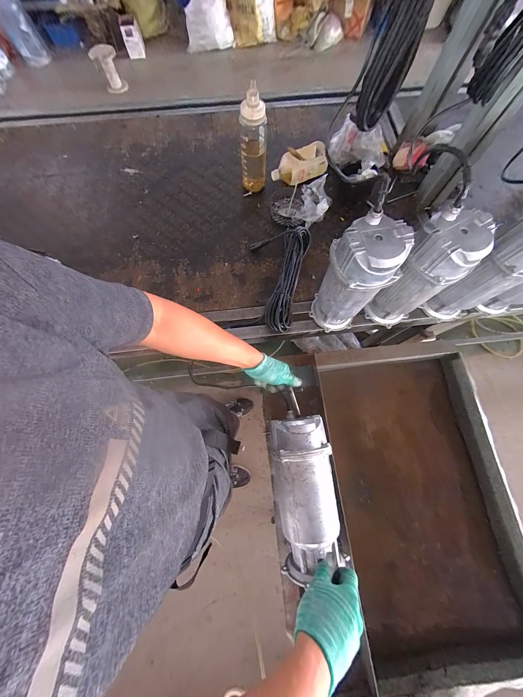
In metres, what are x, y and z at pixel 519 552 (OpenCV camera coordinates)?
(0.645, 0.511, 0.560)

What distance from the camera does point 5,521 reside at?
5.07 inches

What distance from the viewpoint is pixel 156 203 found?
0.81m

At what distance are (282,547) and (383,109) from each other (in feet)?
3.37

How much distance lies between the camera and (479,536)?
0.60 metres

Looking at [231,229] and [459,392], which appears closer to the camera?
[459,392]

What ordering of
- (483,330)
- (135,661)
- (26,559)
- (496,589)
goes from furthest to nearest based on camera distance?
(483,330) → (135,661) → (496,589) → (26,559)

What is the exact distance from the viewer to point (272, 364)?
0.52 meters

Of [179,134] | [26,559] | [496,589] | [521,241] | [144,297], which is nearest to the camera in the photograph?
[26,559]

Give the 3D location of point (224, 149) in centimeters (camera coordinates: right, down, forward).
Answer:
(-15.1, -81.8, 91.9)

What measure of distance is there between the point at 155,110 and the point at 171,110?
70mm

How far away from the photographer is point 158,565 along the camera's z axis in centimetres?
24.9

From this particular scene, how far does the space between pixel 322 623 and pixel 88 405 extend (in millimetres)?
408

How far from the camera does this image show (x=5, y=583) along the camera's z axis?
12.4cm

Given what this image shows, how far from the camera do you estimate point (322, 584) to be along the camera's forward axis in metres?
0.34

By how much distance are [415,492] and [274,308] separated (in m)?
0.67

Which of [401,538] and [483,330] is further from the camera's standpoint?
[483,330]

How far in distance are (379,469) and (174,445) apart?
26.51 inches

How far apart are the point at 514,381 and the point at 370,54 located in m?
1.93

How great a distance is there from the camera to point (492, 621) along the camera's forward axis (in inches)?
21.29

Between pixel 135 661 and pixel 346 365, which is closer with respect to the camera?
pixel 346 365

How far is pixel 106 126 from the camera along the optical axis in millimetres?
922

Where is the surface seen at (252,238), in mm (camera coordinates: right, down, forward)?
(-30, -383, 777)
